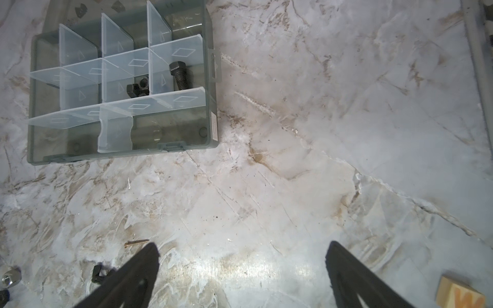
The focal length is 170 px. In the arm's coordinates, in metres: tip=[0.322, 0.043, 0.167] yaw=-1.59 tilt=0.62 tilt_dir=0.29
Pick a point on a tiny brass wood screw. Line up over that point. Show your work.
Tiny brass wood screw: pixel (131, 243)
Where the gripper would land: (264, 204)
Error right in the picture: about -0.214 m
Error up in the picture: about -0.061 m
Picture right, in the arm's axes = (cos(yaw), sin(yaw)) = (cos(-1.59), sin(-1.59)) = (-0.019, -1.000)
Picture up, in the arm's axes = (-sin(yaw), cos(yaw)) = (1.000, -0.019)
Move = error right * picture right + error up * picture up = -0.214 * (-0.019, -1.000) + (-0.061) * (1.000, -0.019) = (-0.057, 0.215) m
New position = tip + move = (0.322, 0.043) + (-0.057, 0.215) = (0.265, 0.258) m
Length of the move = sqrt((-0.057)^2 + 0.215^2) = 0.222 m
Lined up before moving (within 0.02 m)? 0.222 >= 0.02, so no
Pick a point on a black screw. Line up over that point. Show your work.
Black screw: pixel (177, 66)
Where the gripper would land: (264, 204)
Error right in the picture: about -0.121 m
Error up in the picture: about 0.188 m
Picture right, in the arm's axes = (cos(yaw), sin(yaw)) = (cos(-1.59), sin(-1.59)) = (-0.019, -1.000)
Picture up, in the arm's axes = (-sin(yaw), cos(yaw)) = (1.000, -0.019)
Move = error right * picture right + error up * picture up = -0.121 * (-0.019, -1.000) + 0.188 * (1.000, -0.019) = (0.190, 0.117) m
New position = tip + move = (0.322, 0.043) + (0.190, 0.117) = (0.512, 0.160) m
Length of the move = sqrt(0.190^2 + 0.117^2) = 0.223 m
Lined up before moving (within 0.02 m)? 0.223 >= 0.02, so no
